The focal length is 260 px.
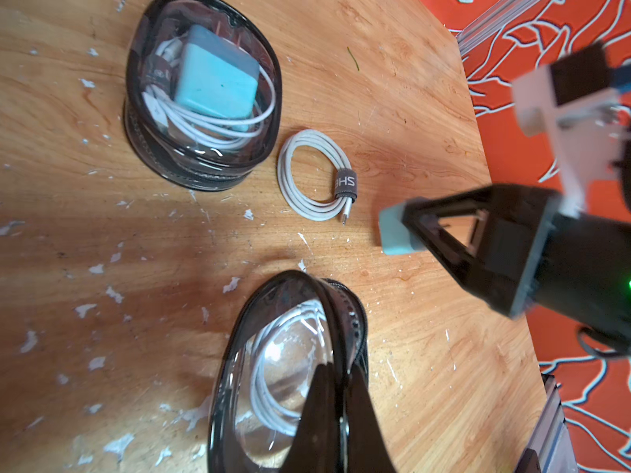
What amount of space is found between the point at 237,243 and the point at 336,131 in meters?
0.144

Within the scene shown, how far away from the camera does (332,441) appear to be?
0.065m

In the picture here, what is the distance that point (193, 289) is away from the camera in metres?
0.156

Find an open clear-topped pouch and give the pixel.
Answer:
(281, 368)

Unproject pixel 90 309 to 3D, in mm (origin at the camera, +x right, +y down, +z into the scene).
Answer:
(-99, 30, 131)

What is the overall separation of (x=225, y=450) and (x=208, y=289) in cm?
7.6

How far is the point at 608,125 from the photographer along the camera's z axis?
132mm

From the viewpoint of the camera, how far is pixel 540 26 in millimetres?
488

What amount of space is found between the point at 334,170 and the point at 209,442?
0.643 feet

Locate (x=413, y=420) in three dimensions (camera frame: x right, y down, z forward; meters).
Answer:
(0.089, 0.155, 0.235)

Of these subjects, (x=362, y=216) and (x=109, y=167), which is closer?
(x=109, y=167)

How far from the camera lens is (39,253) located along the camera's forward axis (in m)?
0.126

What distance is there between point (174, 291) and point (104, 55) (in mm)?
125

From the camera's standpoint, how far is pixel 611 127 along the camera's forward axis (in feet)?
0.429

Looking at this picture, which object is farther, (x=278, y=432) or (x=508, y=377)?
(x=508, y=377)

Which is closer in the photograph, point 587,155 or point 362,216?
point 587,155

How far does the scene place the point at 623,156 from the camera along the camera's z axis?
0.127 meters

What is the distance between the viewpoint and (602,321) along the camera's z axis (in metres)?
0.119
